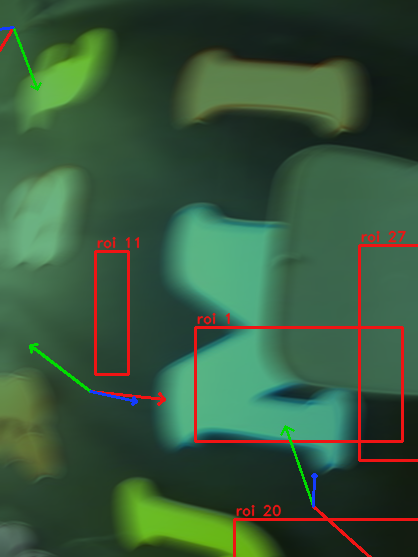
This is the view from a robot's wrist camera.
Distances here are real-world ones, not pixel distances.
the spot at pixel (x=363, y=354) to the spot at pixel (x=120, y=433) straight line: 47 centimetres.
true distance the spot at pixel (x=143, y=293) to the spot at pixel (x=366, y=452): 42 centimetres.
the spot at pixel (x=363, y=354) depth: 27 centimetres.
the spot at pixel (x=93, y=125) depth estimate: 67 centimetres.
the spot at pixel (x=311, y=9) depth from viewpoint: 56 centimetres.
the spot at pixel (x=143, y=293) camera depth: 59 centimetres.
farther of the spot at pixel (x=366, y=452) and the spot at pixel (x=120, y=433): The spot at pixel (x=120, y=433).
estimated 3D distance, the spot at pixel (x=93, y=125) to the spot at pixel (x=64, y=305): 31 centimetres.
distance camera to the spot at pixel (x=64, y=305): 66 centimetres.
